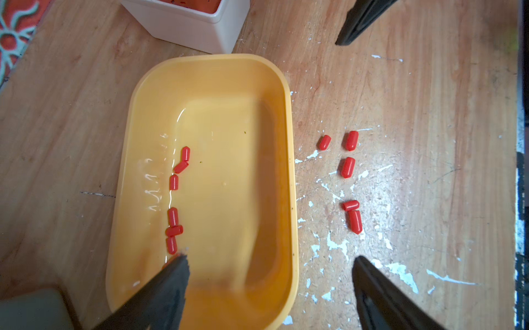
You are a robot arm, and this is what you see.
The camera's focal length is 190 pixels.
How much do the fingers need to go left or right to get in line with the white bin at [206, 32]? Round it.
left by 7 centimeters
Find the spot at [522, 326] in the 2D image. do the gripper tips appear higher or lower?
higher
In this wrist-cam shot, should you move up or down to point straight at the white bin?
up
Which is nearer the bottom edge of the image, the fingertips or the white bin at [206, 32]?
the fingertips
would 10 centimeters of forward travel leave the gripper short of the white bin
yep
